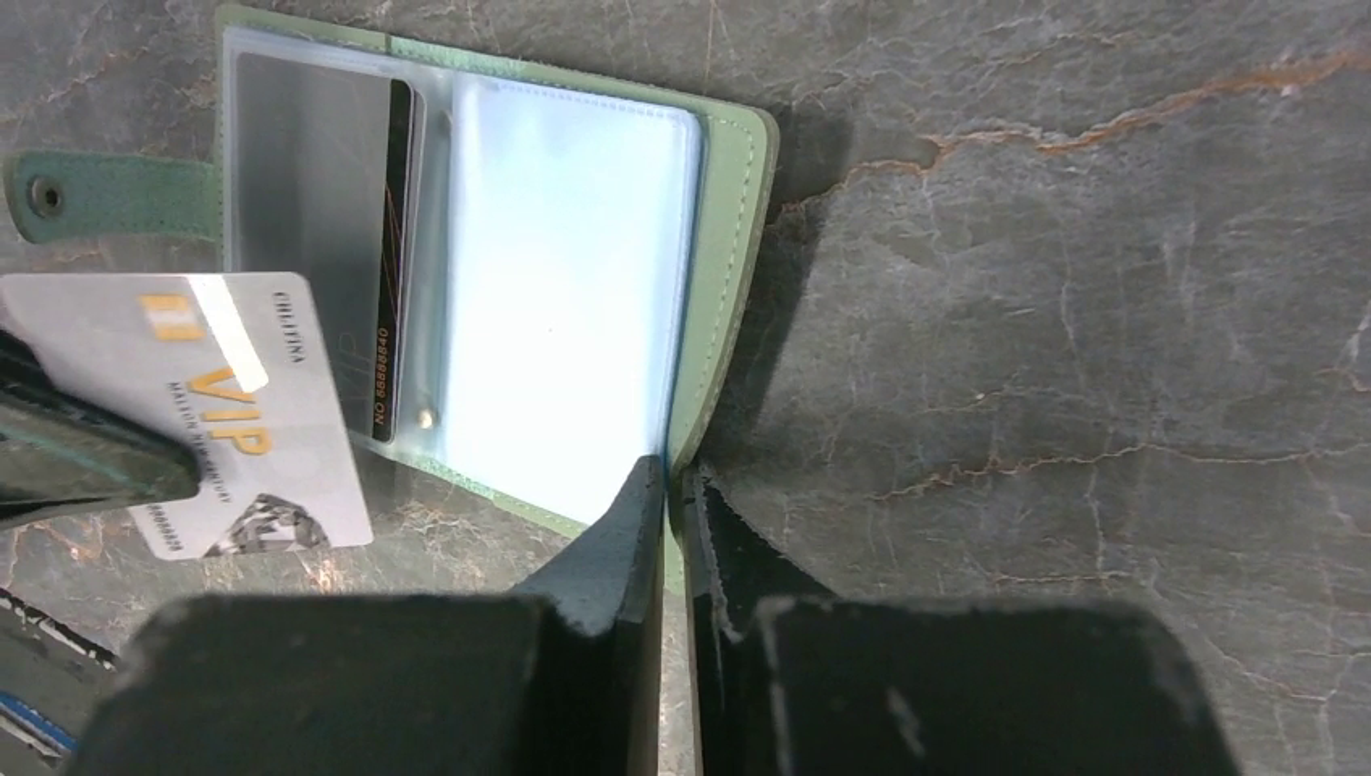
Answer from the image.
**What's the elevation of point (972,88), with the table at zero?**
0 millimeters

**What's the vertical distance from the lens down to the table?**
134 millimeters

